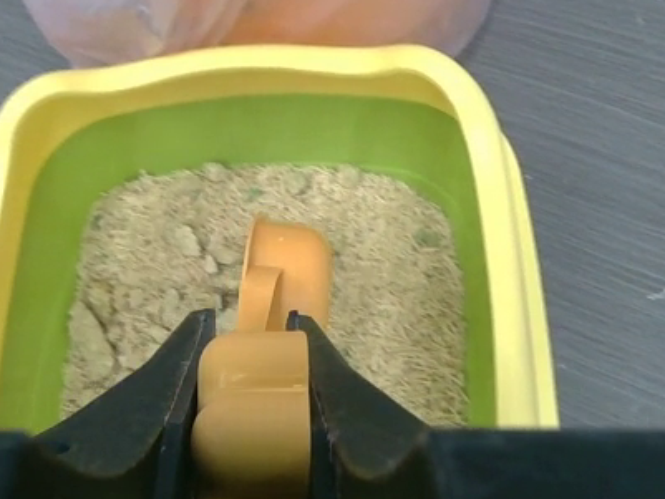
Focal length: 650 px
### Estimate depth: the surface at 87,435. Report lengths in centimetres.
7.6

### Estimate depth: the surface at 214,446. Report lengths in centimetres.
9.0

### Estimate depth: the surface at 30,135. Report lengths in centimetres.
29.6

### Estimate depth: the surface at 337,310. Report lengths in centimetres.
38.6

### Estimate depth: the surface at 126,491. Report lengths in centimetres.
6.2

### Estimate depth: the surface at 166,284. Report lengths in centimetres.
38.7

